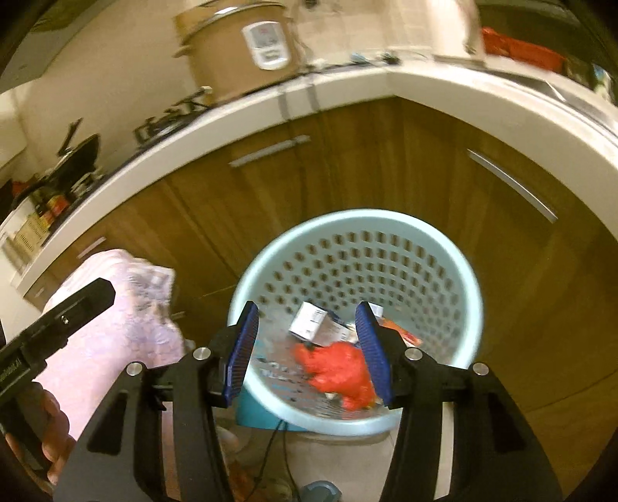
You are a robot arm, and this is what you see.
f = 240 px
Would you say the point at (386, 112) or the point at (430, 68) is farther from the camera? The point at (386, 112) is farther.
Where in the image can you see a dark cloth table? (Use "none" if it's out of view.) none
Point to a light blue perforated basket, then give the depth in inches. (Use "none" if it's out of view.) (425, 228), 10 inches
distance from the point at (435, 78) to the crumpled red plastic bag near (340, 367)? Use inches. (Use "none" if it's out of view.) Just about 16 inches.
